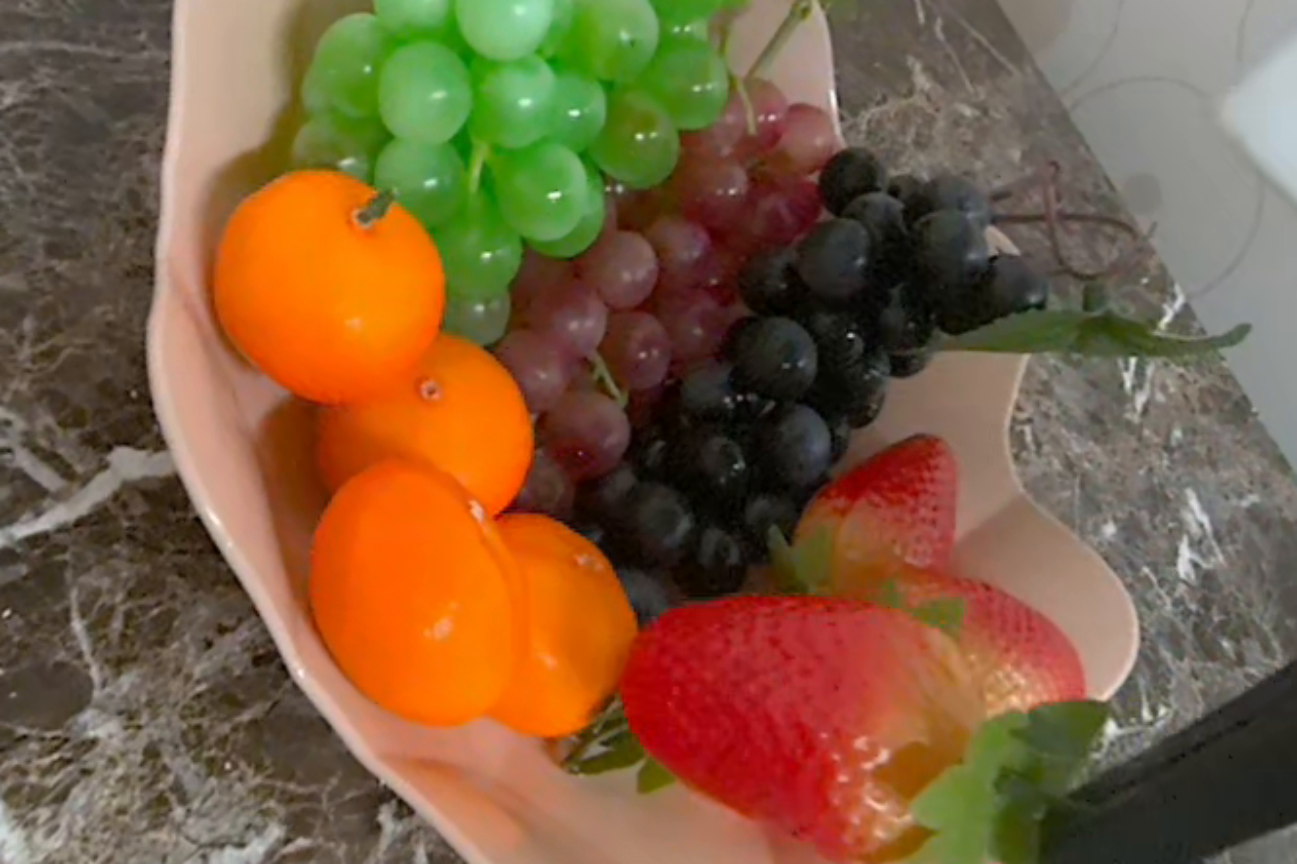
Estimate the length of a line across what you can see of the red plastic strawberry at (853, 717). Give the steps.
Real span ≈ 3.9 cm
Edge pixels: (788, 835), (915, 609)
Span in the image = √((915 - 788)² + (835 - 609)²) = 259 px
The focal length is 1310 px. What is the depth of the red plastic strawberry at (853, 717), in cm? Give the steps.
Depth = focal length · real span / span in the image = 1310 · 3.9 / 259 = 19.7 cm
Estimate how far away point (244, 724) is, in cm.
25.7
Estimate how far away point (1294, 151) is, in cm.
15.7
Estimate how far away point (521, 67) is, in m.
0.25
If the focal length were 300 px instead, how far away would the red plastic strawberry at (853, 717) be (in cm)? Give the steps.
Depth = focal length · real span / span in the image = 300 · 3.9 / 259 = 4.5 cm
